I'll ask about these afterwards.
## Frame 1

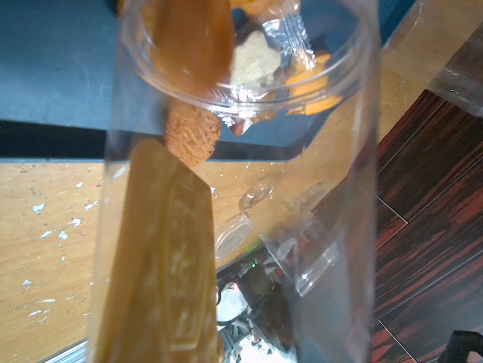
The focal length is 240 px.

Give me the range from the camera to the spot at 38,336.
208 millimeters
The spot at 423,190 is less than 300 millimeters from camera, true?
No
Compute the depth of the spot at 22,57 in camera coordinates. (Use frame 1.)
79 millimeters
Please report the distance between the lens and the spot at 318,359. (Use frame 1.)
73 millimeters
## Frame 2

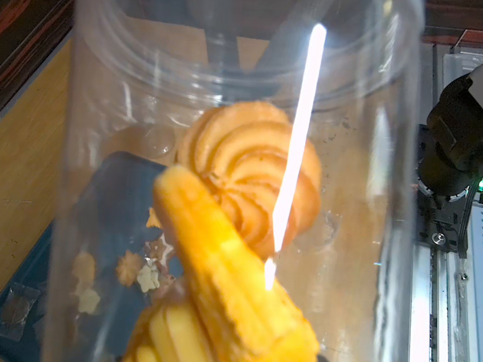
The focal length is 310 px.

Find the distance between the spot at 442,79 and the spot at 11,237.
761 millimeters
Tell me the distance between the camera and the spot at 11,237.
417 millimeters
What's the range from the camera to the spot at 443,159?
414 millimeters
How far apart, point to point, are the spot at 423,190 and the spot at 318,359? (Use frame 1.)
612 millimeters
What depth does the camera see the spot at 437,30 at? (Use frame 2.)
630 millimeters
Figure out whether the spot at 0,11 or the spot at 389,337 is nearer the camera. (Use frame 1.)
The spot at 0,11
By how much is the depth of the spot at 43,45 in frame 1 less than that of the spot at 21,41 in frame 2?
509 millimeters
